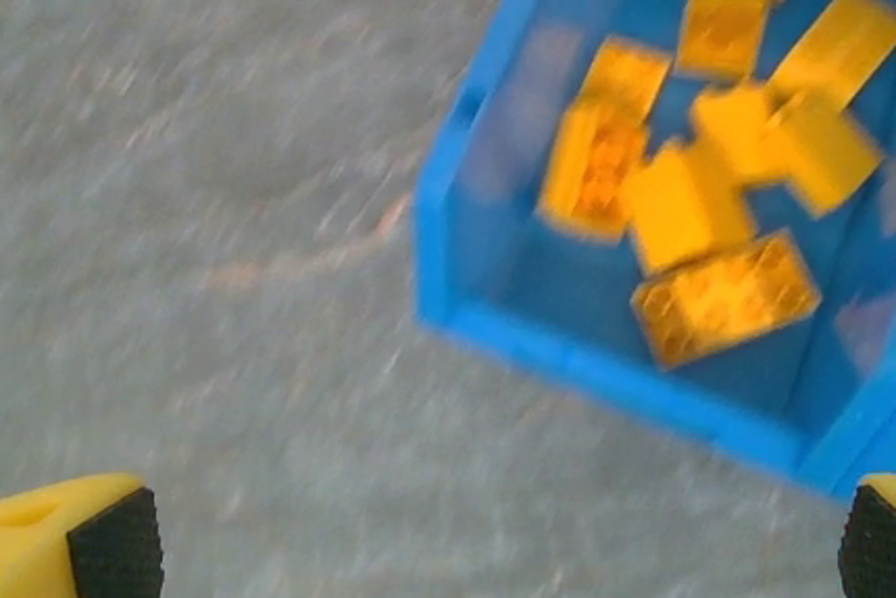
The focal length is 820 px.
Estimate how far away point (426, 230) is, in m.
0.265
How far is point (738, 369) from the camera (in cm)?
32.4
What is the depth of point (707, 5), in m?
0.356
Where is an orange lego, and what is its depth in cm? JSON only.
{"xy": [601, 140], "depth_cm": 33.7}
